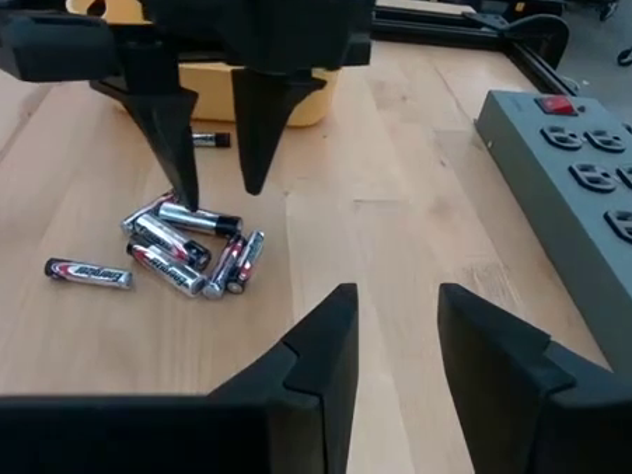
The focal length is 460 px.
State whether the yellow tray at pixel column 205, row 79 appears left or right of the gripper.
[A] left
[B] right
A
so is the silver battery at pixel column 243, row 271 left of the tool tip or what
[A] No
[B] Yes
B
What is the vertical displacement of the yellow tray at pixel column 205, row 79 from the gripper axis in the tool frame?
[A] up: 3.9 cm
[B] down: 3.9 cm
A
What is the forward (approach-axis) distance from the jaw tips to the yellow tray at pixel column 205, row 79?
[A] 25.2 cm
[B] 55.0 cm
A
How far to go forward till I'm level with the silver battery at pixel column 243, row 271?
[A] 13.1 cm
[B] 62.0 cm
[C] 28.5 cm
[D] 6.0 cm
A
